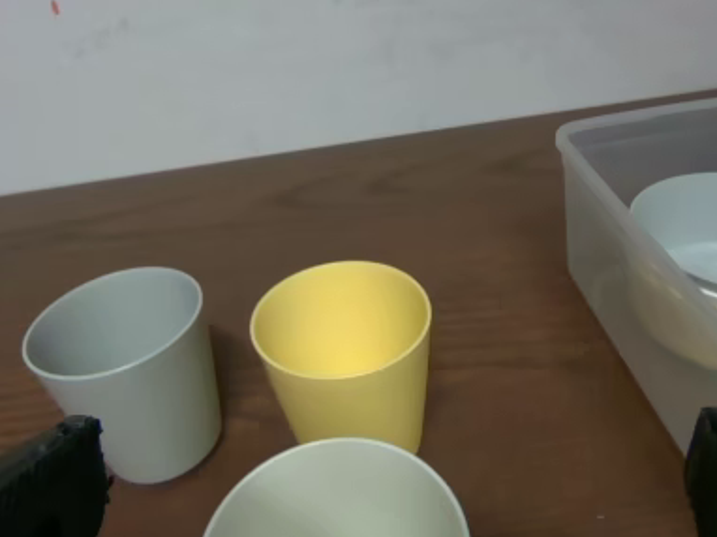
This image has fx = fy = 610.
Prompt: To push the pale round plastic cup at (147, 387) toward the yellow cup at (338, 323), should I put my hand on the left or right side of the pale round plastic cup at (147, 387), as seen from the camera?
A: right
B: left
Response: B

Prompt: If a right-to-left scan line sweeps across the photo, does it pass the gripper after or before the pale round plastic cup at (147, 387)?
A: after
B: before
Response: B

